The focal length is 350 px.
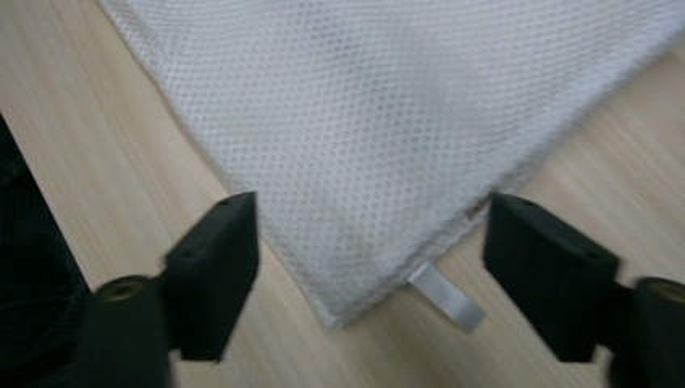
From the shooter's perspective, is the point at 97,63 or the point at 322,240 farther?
the point at 97,63

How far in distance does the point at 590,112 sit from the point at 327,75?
0.375 feet

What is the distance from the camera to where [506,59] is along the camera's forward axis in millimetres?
153

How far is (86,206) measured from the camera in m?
0.17

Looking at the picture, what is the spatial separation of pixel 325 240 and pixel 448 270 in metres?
0.05

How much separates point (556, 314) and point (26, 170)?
0.25 metres

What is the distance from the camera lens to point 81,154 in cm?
17.2

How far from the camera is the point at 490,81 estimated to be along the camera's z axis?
0.15 m

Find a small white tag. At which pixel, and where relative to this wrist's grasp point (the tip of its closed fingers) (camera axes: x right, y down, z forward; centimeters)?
(448, 296), offset (3.3, 3.4, 2.6)

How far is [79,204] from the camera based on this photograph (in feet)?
0.55

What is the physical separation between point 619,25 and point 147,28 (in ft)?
0.73

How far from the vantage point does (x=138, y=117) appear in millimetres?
172

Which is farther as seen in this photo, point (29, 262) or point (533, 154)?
point (29, 262)

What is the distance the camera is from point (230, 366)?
0.14m

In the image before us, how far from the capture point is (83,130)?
0.572 ft

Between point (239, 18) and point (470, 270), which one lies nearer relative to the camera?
point (470, 270)

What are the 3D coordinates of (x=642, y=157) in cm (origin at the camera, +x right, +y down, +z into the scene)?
(12.1, -1.5, 14.1)

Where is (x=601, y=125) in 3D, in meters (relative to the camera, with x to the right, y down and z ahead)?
(0.108, -0.029, 0.145)
